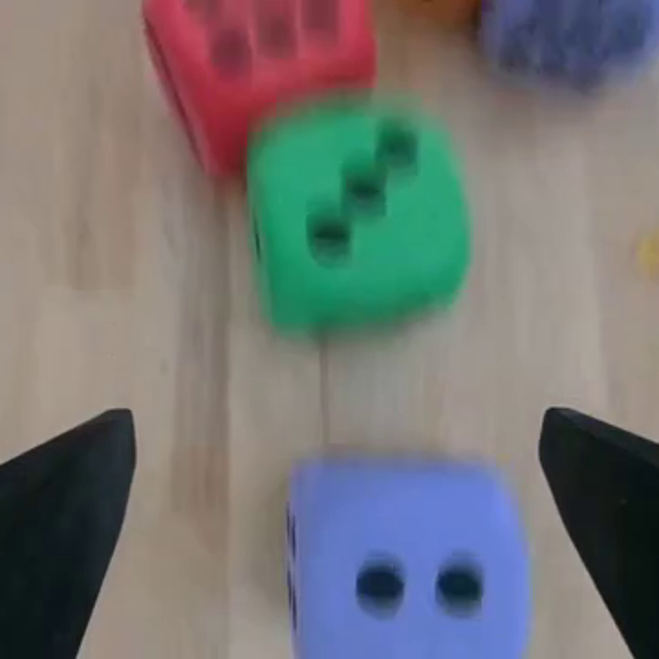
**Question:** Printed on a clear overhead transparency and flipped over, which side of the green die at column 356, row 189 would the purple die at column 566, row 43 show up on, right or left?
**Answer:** left

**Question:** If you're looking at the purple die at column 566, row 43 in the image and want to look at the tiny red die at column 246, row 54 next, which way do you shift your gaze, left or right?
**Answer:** left

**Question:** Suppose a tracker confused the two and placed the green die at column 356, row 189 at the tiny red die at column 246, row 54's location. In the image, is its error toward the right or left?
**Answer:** left

